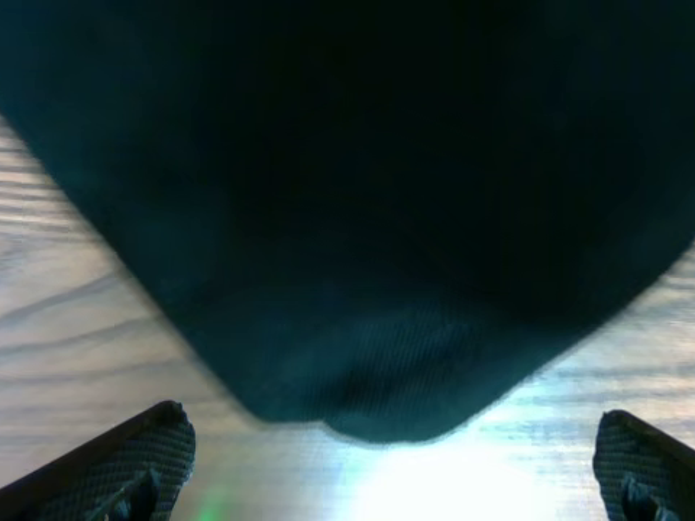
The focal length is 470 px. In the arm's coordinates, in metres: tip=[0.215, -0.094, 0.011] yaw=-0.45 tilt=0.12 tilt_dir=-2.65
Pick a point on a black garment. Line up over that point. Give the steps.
Black garment: at (390, 183)
Going straight down, the gripper lands at: (395, 358)
Gap right in the image ≈ -0.002 m
Gap up in the image ≈ 0.045 m
Image right, in the arm's axes = (cos(yaw), sin(yaw)) = (cos(-0.45), sin(-0.45)) = (0.900, -0.435)
Image up, in the arm's axes = (-sin(yaw), cos(yaw)) = (0.435, 0.900)
Move = gap right * image right + gap up * image up = -0.002 * (0.900, -0.435) + 0.045 * (0.435, 0.900) = (0.018, 0.041) m
Target = tip + move = (0.215, -0.094) + (0.018, 0.041) = (0.233, -0.053) m
Distance to move = sqrt(0.018^2 + 0.041^2) = 0.045 m
Lined up before moving (within 0.02 m)? 0.045 >= 0.02, so no
